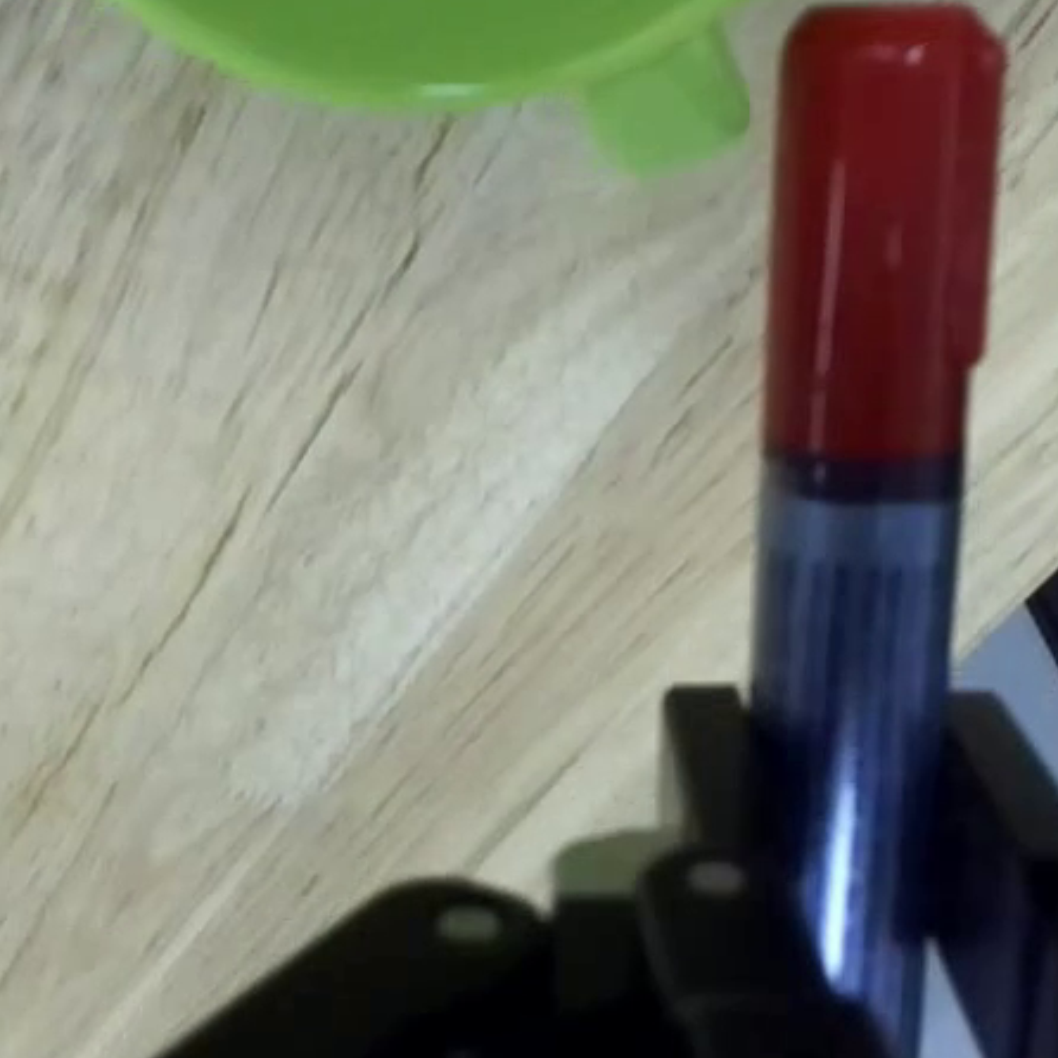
(1) Give your best guess for how wide the red cap at (x=895, y=69) is.
Solution: 1.8 centimeters
(2) Need to know how long the red cap at (x=895, y=69) is before moving on.
Solution: 3.7 centimeters
(3) Depth of the red cap at (x=895, y=69) from the viewer?
Solution: 14.3 centimeters
